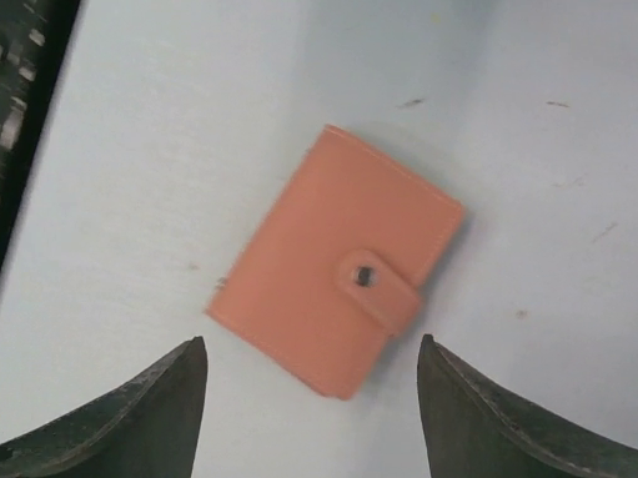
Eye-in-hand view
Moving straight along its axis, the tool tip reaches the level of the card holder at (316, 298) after 2.6 inches.
